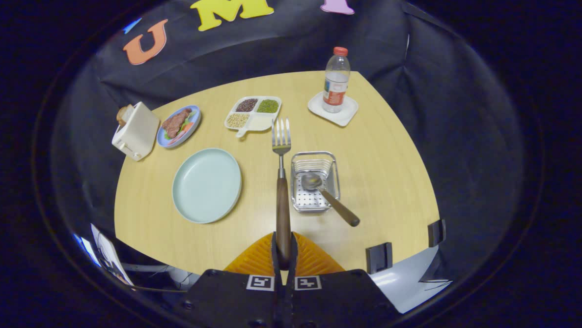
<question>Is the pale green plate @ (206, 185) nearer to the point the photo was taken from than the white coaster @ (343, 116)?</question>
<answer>Yes</answer>
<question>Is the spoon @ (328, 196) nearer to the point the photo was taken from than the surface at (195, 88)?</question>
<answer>Yes</answer>
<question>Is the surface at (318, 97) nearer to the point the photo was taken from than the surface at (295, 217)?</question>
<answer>No</answer>
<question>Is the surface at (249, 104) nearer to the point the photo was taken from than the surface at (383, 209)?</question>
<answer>No</answer>
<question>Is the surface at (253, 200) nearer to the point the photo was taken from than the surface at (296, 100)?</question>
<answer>Yes</answer>
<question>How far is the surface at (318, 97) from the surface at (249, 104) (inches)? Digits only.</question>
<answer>9.0</answer>
